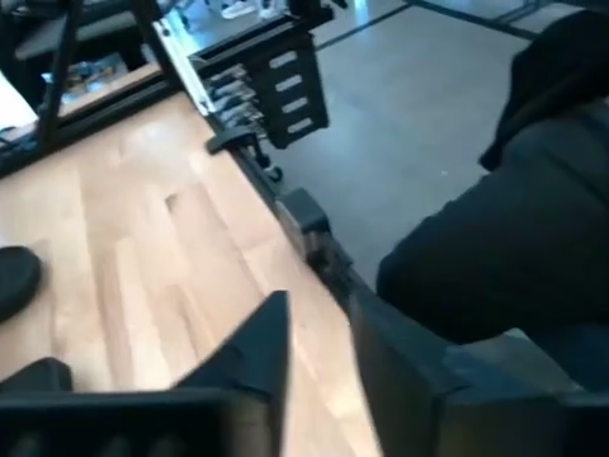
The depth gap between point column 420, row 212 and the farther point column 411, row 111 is 45 centimeters.
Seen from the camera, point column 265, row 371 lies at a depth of 6 centimeters.
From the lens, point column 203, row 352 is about 31 centimeters away.
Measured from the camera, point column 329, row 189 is 168 centimeters away.
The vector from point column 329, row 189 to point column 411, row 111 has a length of 61 centimeters.
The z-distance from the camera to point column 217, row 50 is 69 centimeters.
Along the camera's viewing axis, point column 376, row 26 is 269 centimeters out.
